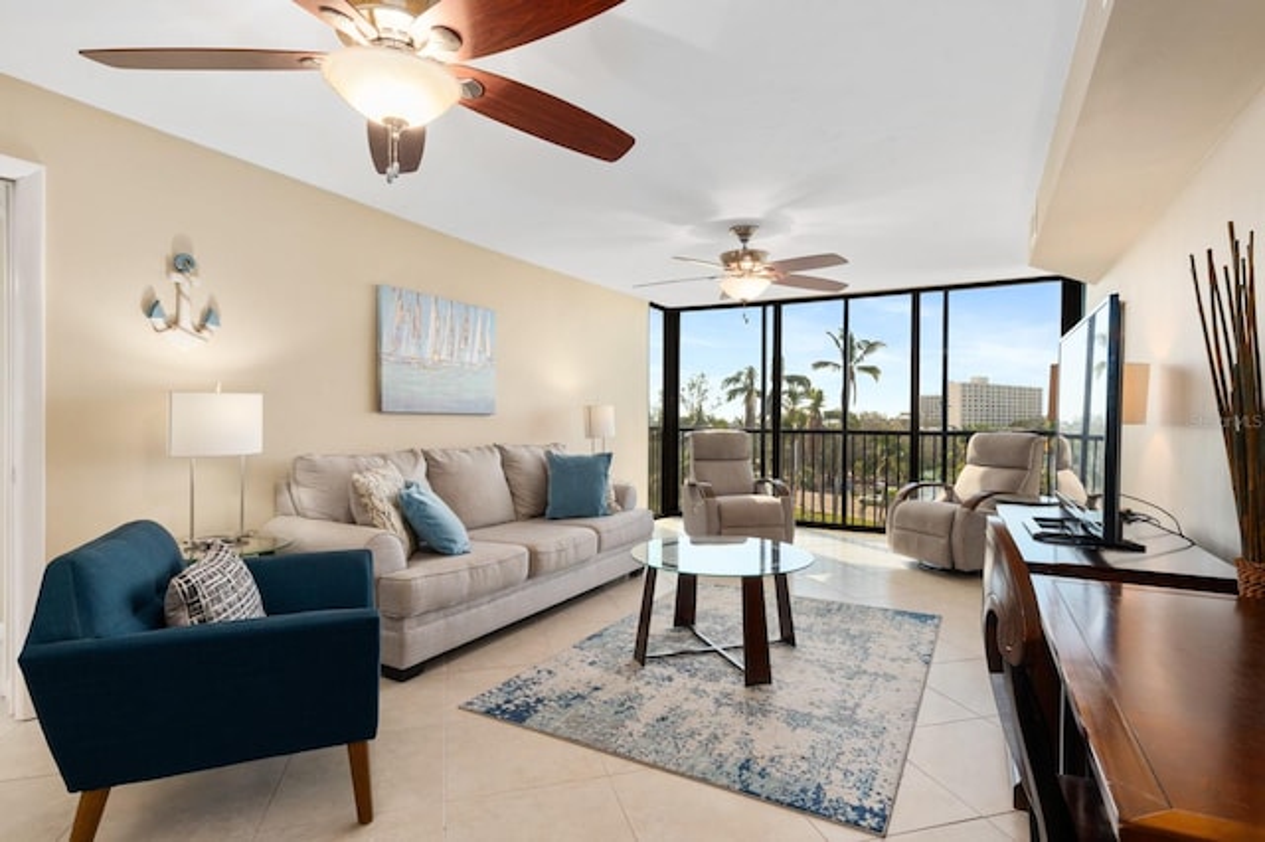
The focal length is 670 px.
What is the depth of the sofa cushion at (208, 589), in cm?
197.7
